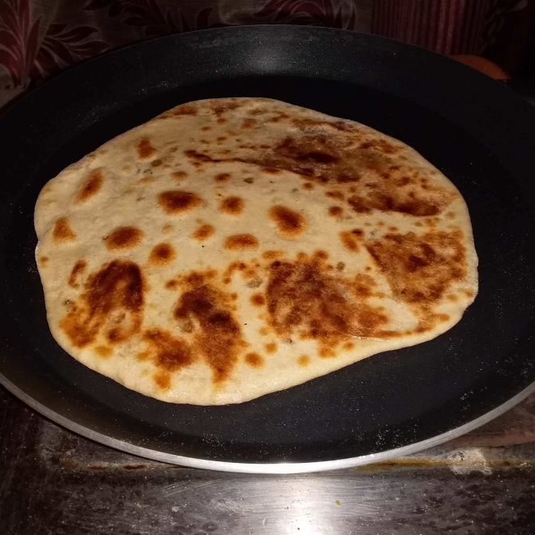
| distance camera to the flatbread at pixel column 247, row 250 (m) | 0.350 |
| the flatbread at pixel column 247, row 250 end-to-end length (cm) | 18.1 |
